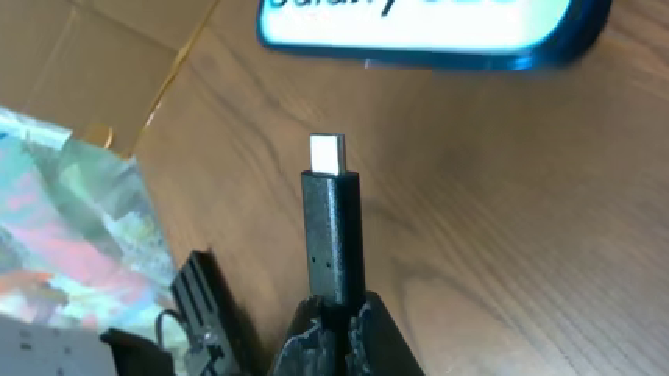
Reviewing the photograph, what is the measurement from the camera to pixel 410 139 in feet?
1.44

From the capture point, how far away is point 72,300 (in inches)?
40.44

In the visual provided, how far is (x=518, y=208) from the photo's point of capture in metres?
0.35

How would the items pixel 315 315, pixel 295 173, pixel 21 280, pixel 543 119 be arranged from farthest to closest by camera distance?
1. pixel 21 280
2. pixel 295 173
3. pixel 543 119
4. pixel 315 315

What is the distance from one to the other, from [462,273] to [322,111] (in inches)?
9.55

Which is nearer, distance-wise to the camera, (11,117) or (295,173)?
(295,173)

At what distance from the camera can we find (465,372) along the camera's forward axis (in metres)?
0.35

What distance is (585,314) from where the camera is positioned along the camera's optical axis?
12.05 inches

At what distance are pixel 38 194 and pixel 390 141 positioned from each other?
2.306 ft

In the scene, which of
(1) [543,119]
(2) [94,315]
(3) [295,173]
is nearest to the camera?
(1) [543,119]

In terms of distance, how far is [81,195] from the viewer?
35.59 inches

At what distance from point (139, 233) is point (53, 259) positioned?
15.9 centimetres

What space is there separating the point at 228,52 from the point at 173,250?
29.2cm

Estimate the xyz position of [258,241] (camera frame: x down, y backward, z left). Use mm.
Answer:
(56, -551, 82)

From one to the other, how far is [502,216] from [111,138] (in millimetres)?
723

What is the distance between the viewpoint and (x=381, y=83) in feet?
1.58

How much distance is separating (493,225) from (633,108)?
0.384 feet

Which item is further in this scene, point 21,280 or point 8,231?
point 21,280

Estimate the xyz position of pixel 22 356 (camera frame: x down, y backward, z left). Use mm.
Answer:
(105, -320, 195)

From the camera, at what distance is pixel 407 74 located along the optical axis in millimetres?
460

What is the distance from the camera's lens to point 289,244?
51.4 centimetres

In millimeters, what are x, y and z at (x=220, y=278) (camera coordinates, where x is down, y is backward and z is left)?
(102, -582, 129)
